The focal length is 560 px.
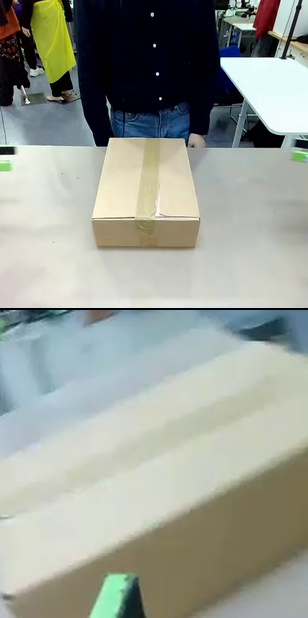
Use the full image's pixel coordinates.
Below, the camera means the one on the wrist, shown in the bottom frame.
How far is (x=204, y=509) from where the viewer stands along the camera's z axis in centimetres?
41.0

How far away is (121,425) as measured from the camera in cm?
55.3

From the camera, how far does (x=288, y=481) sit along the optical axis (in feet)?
1.400

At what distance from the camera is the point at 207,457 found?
450 millimetres

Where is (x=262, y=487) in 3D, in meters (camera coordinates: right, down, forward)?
(0.081, 0.019, 0.420)

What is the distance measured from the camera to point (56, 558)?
0.407 m

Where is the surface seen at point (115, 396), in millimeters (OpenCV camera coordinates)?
(-63, -107, 902)

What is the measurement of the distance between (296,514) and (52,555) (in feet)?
0.640

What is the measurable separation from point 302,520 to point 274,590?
0.205ft

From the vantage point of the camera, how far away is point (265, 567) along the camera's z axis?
46.0cm

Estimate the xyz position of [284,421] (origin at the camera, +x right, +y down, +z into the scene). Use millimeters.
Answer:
(106, -35, 453)

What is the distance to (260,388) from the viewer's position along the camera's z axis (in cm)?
52.0

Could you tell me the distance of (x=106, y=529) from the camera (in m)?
0.414

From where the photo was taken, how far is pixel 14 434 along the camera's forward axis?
91.3 cm

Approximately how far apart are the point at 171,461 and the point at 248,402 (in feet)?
0.319

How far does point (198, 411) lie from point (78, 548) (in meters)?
0.185
